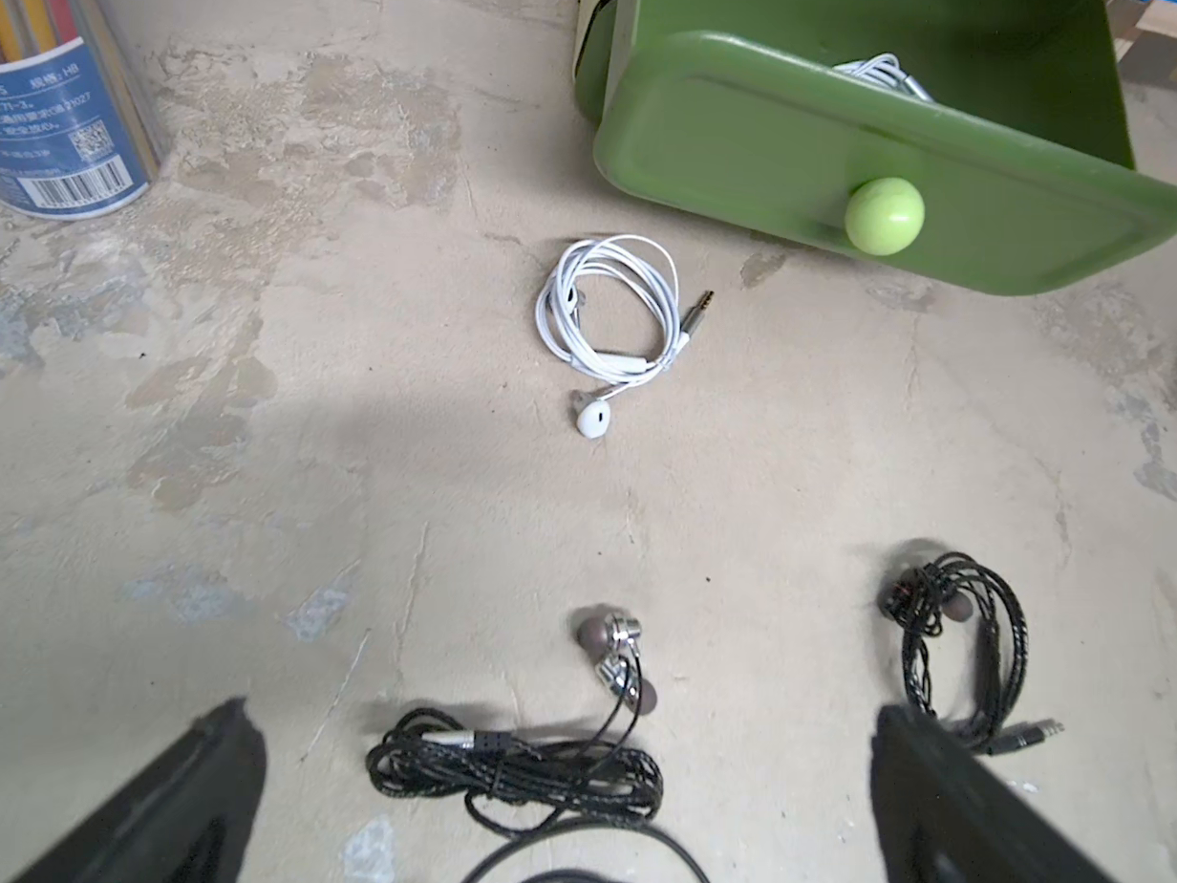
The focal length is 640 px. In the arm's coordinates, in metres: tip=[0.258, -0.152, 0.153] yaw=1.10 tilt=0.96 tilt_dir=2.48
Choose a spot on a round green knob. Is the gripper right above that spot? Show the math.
Round green knob: pixel (886, 213)
Going straight down, the gripper lands at: (468, 729)
Error right in the image: about 0.109 m
Error up in the image: about 0.138 m
Image right, in the arm's axes = (cos(yaw), sin(yaw)) = (cos(1.10), sin(1.10)) = (0.454, 0.891)
Image up, in the arm's axes = (-sin(yaw), cos(yaw)) = (-0.891, 0.454)
Move = error right * image right + error up * image up = 0.109 * (0.454, 0.891) + 0.138 * (-0.891, 0.454) = (-0.073, 0.160) m
New position = tip + move = (0.258, -0.152) + (-0.073, 0.160) = (0.185, 0.008) m
Distance to move = sqrt((-0.073)^2 + 0.160^2) = 0.176 m
Lined up (within 0.02 m)? 0.176 >= 0.02, so no
